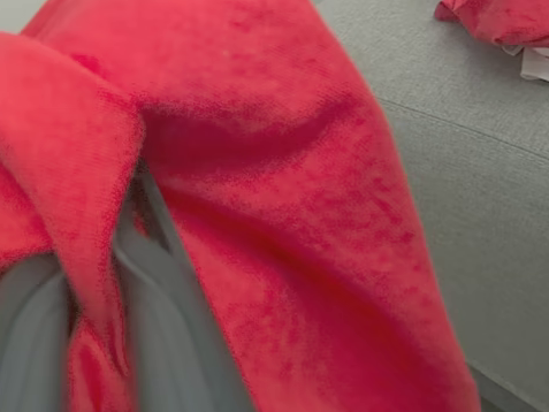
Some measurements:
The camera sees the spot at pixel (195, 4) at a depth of 10 centimetres.
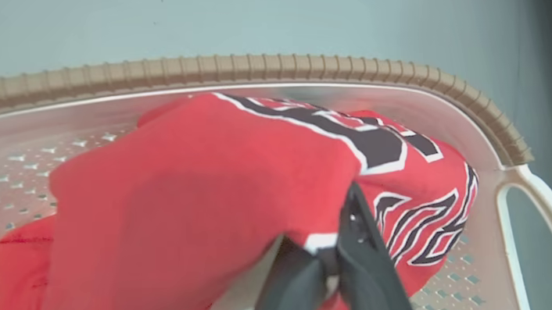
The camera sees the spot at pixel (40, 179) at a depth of 21 centimetres.
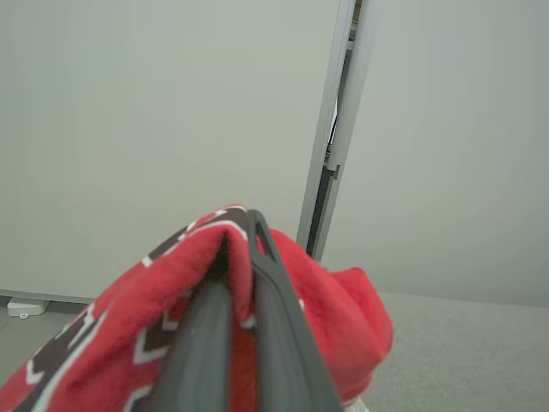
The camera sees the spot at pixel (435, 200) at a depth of 71 centimetres.
